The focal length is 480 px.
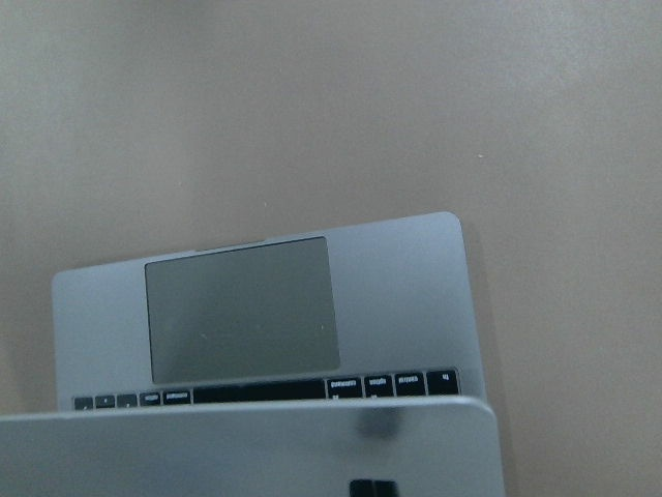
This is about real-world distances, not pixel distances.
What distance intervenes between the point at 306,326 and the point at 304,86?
163mm

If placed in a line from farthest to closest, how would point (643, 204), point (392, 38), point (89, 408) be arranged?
point (89, 408) → point (392, 38) → point (643, 204)

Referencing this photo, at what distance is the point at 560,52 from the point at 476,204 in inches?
4.08

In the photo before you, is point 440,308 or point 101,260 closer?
point 440,308

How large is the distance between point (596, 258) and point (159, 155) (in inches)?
11.85

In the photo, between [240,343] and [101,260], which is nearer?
[240,343]

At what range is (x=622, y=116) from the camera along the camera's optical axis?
10.87 inches

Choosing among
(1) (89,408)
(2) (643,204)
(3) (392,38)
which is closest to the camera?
(2) (643,204)

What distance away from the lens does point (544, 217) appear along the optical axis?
0.283 m

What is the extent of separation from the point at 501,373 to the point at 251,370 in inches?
6.16

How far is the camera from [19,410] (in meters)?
0.371

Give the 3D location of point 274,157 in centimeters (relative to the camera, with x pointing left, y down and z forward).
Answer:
(4.0, -6.2, 33.1)

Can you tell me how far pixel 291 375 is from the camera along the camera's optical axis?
1.011ft

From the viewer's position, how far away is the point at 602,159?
27.7cm

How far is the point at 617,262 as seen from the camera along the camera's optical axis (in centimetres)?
27.2

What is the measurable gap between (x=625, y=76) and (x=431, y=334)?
188 mm

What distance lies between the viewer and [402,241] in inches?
11.71

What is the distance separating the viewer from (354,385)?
0.297 m

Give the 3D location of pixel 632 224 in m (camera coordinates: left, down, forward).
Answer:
(-0.170, -0.013, 0.271)

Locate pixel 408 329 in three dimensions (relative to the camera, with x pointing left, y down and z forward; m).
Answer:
(-0.046, 0.050, 0.292)

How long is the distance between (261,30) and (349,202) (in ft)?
0.466

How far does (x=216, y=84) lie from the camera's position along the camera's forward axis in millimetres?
348

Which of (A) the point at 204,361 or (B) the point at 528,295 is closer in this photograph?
(B) the point at 528,295
